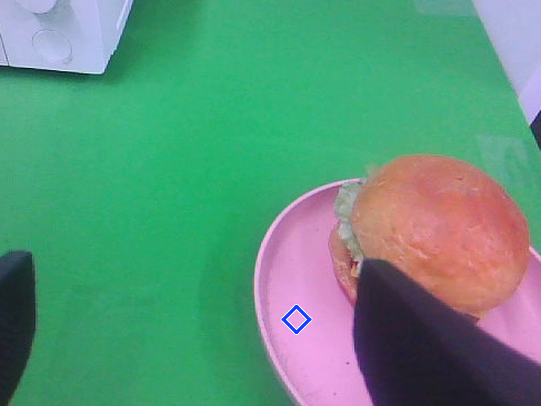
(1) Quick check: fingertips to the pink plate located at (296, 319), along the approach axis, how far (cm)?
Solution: 19.9cm
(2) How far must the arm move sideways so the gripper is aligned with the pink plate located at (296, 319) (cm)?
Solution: 6.6cm to the right
